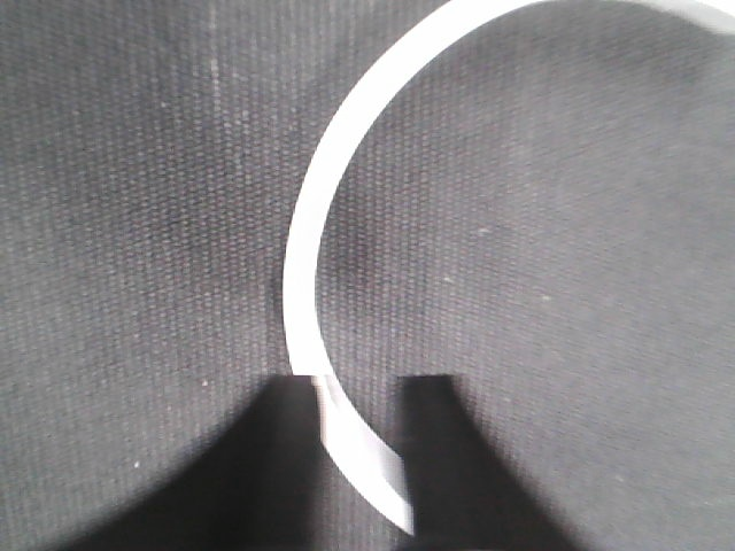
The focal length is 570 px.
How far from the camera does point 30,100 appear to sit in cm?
13.9

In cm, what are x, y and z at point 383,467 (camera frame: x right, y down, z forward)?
(0.8, 5.9, 15.4)

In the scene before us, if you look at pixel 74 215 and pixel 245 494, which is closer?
pixel 245 494

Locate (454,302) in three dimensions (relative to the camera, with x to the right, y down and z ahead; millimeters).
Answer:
(28, 15, 158)

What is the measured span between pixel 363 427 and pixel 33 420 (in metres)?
0.094

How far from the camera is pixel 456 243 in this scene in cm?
15.4

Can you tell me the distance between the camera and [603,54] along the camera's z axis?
0.142 m

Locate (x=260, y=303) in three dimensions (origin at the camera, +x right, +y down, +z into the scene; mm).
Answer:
(-26, 15, 157)

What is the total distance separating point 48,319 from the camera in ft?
0.508

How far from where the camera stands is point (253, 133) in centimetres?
14.3

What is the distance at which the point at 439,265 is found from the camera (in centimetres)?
15.5

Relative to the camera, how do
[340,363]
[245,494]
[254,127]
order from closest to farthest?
1. [245,494]
2. [254,127]
3. [340,363]

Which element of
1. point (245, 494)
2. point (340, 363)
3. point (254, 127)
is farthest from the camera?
point (340, 363)

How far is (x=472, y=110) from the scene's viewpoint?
0.144 meters

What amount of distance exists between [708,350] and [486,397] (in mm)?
67

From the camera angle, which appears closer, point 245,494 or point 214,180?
point 245,494

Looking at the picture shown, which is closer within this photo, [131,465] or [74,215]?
[74,215]

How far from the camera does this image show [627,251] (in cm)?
15.7

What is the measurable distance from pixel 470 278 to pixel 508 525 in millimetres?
95

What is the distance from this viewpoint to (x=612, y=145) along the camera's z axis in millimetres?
149

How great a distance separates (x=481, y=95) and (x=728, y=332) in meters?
0.102

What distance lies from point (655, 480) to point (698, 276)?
66 mm

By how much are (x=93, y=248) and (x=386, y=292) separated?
79 millimetres
